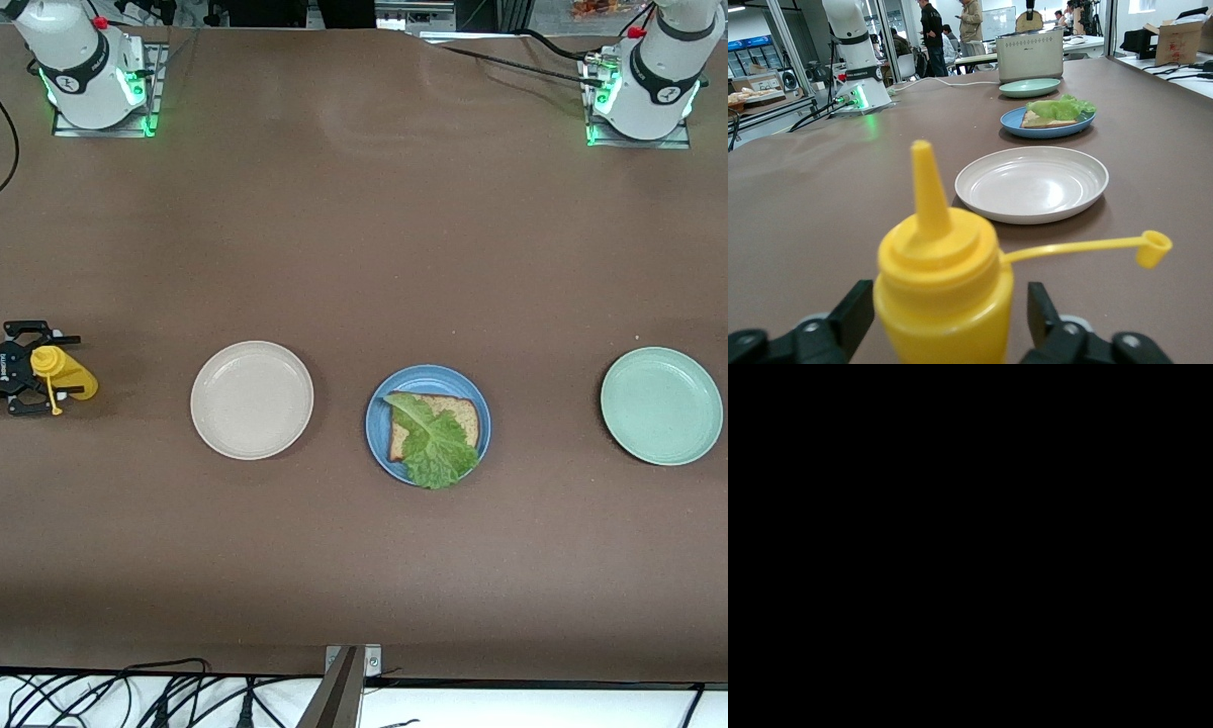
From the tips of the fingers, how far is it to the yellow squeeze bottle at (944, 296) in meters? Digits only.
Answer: 0.097
